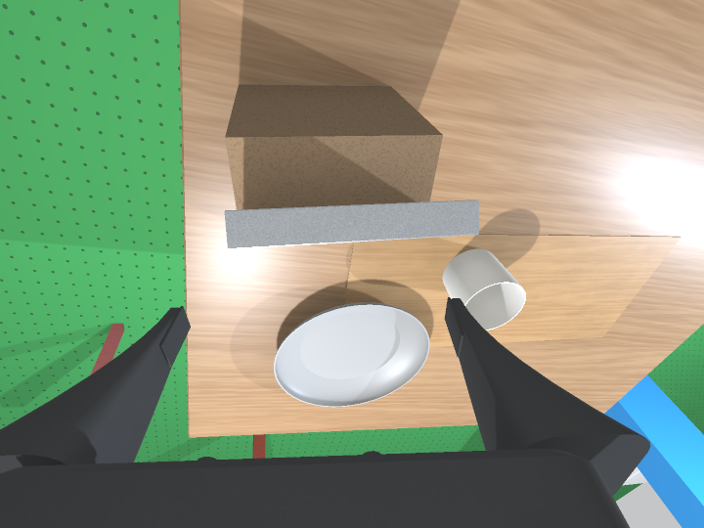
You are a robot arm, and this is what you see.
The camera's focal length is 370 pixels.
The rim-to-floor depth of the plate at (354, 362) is 2.5 cm.
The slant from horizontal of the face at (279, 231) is 31°.
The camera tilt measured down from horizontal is 51°.
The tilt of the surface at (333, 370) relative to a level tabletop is 0°.
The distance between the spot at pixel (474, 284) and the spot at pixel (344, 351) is 22.6 cm.
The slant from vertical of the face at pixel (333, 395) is 55°.
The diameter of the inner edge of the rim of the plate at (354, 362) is 22.4 cm.
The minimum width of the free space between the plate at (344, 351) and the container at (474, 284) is 5.2 cm.
